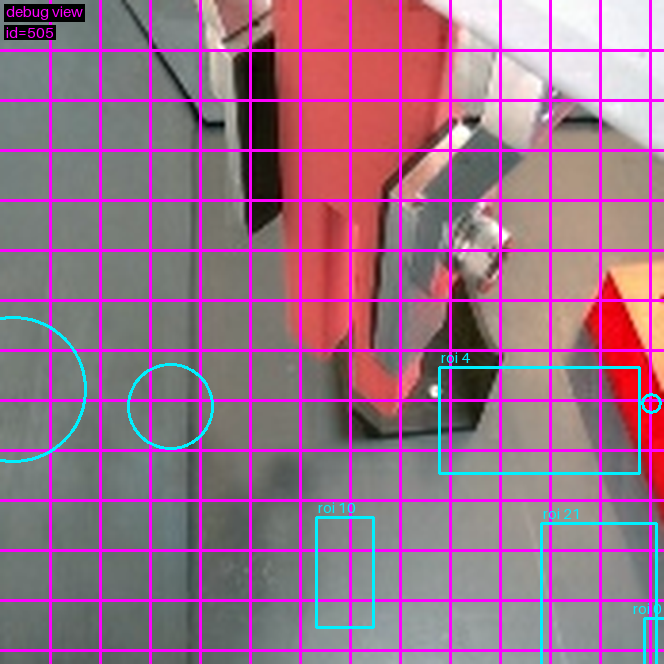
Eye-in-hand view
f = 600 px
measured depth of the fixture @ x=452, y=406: 19 inches.
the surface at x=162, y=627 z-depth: 14 inches.
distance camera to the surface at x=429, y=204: 4 inches.
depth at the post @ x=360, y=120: 5 inches.
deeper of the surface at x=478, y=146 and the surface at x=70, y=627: The surface at x=70, y=627.
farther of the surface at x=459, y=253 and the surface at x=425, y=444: The surface at x=425, y=444.
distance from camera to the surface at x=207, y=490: 17 inches.
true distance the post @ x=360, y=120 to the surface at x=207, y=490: 14 inches.
